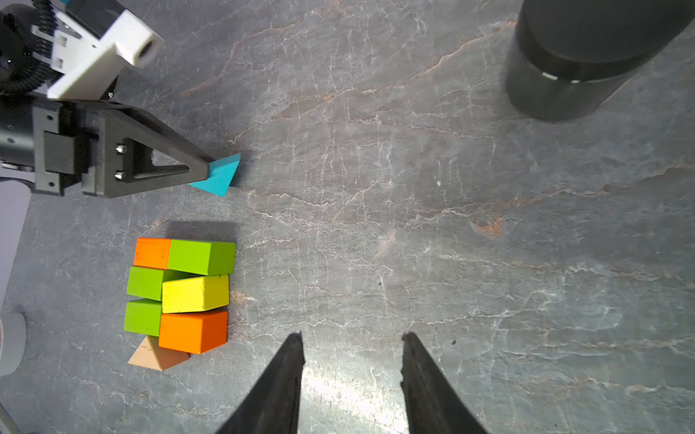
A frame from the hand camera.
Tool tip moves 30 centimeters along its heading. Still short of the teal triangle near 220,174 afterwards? No
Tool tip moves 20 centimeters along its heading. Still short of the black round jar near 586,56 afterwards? No
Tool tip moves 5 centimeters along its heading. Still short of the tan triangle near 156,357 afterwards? Yes
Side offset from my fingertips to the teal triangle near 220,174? Left by 126 millimeters
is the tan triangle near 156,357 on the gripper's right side No
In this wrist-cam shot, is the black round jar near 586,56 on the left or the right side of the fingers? Right
